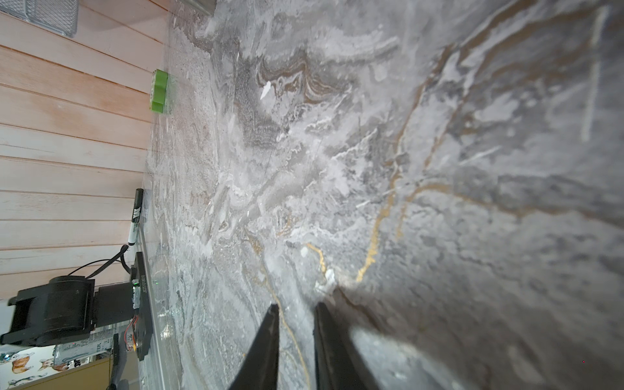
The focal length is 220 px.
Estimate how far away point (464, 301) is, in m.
0.061
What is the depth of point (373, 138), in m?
0.086
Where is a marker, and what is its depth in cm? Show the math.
Position in the image: (139, 190)
Opposite edges: (131, 245), (140, 188)
Apparent size = √((140 − 131)² + (245 − 188)²) = 58 px
True size ≈ 14.5 cm
Depth = focal length × true size / apparent size = 220 × 14.5 / 58 = 55.0 cm
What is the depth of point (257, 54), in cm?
16.0
